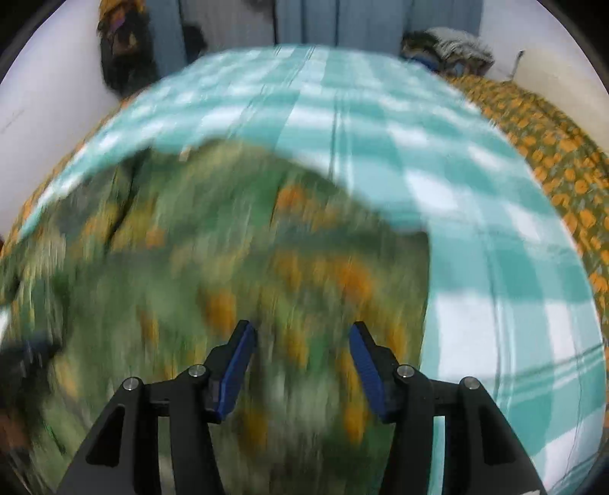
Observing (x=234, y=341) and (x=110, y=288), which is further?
(x=110, y=288)

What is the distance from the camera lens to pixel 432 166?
0.942 feet

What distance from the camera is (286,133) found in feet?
1.05

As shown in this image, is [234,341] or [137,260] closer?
[234,341]

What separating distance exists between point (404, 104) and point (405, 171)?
319 mm

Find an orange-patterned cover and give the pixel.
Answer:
(563, 182)

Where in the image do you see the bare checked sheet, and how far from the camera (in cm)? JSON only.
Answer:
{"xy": [495, 267], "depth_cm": 19.4}

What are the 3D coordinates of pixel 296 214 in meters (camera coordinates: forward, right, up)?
(0.198, -0.003, 0.041)

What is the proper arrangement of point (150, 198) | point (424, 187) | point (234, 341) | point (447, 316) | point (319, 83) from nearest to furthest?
point (234, 341), point (447, 316), point (150, 198), point (424, 187), point (319, 83)

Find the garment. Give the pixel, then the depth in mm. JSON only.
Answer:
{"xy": [229, 267], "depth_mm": 167}

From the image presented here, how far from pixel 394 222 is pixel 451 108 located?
57.0 centimetres

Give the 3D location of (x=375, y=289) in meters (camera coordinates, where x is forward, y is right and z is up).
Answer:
(0.156, 0.052, -0.018)

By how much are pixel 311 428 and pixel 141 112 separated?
2.653 ft

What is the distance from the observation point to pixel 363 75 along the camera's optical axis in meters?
0.56

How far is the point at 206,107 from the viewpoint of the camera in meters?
0.41

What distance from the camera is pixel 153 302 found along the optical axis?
5.79 inches

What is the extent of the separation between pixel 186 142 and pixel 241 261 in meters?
0.29

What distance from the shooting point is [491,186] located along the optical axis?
27.2 centimetres

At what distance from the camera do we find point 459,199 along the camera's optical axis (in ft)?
0.82

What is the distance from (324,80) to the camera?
0.50 m
